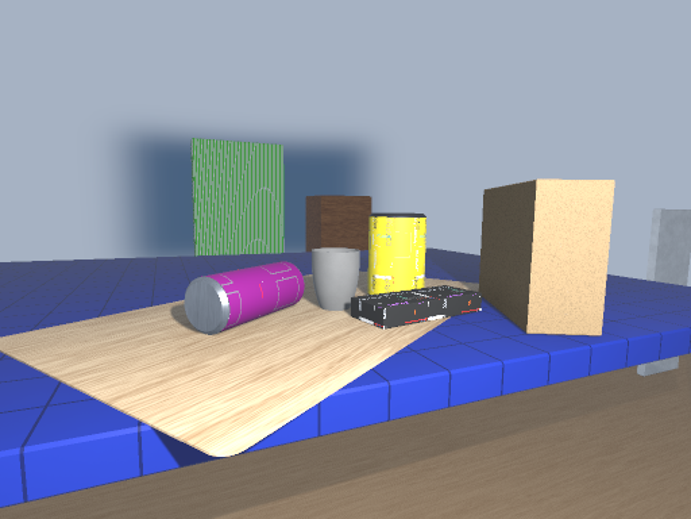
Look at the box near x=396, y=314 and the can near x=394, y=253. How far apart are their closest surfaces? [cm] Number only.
2.0
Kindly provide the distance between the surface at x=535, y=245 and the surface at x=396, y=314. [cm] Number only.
14.3
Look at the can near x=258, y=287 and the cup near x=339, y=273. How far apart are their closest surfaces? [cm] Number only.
1.0
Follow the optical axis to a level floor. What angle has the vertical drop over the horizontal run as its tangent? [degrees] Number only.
7
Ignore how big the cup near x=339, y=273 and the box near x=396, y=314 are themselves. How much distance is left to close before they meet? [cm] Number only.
2.1
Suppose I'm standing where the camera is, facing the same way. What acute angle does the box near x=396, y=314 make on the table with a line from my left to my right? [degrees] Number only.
33
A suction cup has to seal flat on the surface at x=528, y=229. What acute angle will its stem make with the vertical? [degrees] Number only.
90
